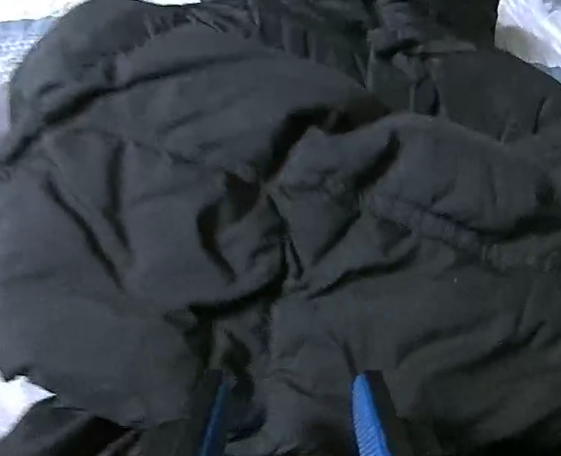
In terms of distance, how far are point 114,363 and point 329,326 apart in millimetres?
78

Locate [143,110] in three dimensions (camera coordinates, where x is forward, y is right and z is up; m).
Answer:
(0.202, -0.062, 0.054)

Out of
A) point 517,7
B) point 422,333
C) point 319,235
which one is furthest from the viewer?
point 517,7

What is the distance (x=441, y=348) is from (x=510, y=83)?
295 millimetres

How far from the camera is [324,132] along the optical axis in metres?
0.200

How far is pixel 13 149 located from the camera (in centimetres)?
19.6

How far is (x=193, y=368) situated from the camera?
0.505ft

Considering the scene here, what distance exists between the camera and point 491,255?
0.187m

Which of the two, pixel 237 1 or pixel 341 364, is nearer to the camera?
pixel 341 364

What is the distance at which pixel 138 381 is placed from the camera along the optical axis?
0.498 feet

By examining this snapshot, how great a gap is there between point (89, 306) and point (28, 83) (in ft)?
0.458

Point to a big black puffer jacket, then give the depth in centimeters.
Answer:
(338, 176), 19.0 centimeters

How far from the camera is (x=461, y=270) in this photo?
17.5cm

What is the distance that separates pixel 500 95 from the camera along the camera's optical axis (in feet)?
1.149

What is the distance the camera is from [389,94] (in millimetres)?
327

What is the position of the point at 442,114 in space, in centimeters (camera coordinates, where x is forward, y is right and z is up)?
(33.8, 12.4, 8.9)

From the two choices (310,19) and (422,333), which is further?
(310,19)

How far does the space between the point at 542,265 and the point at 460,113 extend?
19.2 centimetres
